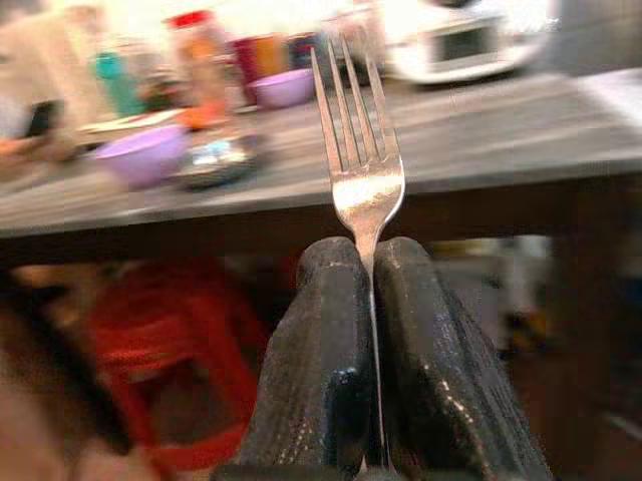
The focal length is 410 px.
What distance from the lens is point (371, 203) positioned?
0.366ft

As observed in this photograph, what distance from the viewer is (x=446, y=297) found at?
71mm

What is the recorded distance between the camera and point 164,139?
0.66 m

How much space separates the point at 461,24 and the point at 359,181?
2.335 feet

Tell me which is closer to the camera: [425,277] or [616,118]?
[425,277]

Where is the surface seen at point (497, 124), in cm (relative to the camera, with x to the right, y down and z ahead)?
(21.9, -13.9, 50.3)

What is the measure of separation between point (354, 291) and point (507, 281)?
92.1cm

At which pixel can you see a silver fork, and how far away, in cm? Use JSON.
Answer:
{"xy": [360, 161], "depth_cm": 12.3}

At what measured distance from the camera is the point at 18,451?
37.66 inches

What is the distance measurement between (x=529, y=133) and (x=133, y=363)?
2.608ft

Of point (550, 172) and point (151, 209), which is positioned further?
point (151, 209)

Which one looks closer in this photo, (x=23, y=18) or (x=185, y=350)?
(x=185, y=350)

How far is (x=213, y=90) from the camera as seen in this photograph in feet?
3.37

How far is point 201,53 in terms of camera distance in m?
1.01

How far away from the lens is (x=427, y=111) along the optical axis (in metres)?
0.62

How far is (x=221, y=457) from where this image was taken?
0.95 meters

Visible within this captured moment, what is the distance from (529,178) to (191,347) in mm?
711

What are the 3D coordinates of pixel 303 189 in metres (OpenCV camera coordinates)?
(-0.019, -0.053, 0.461)
